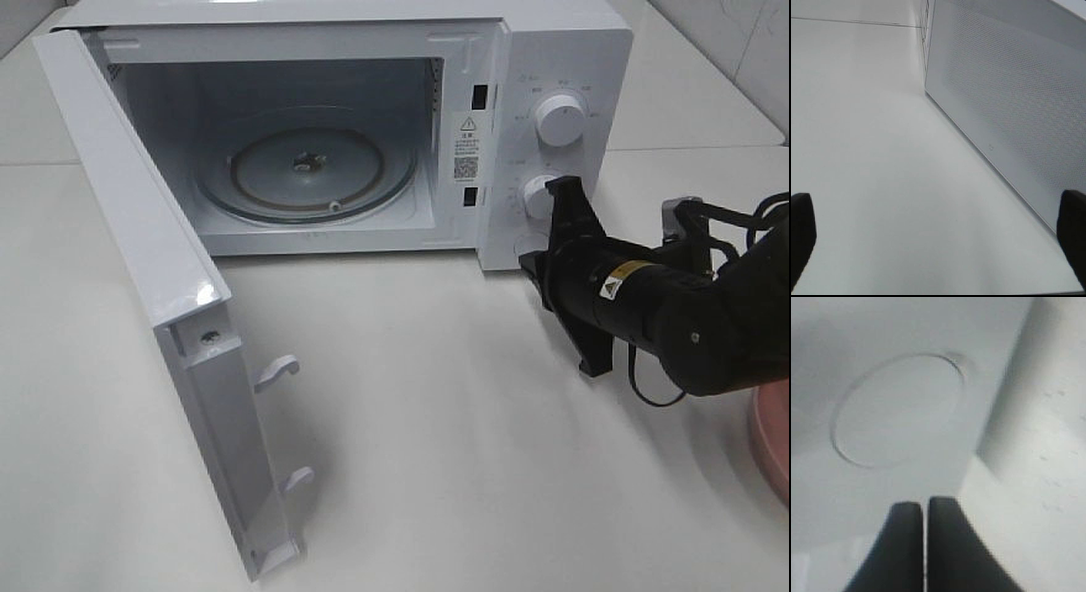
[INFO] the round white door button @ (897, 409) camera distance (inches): 5.4
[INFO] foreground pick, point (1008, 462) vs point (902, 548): point (902, 548)
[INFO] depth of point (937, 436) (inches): 5.9
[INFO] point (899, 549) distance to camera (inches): 3.8
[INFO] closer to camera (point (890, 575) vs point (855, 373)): point (890, 575)
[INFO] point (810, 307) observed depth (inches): 4.2
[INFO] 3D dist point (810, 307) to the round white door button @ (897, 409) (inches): 1.5
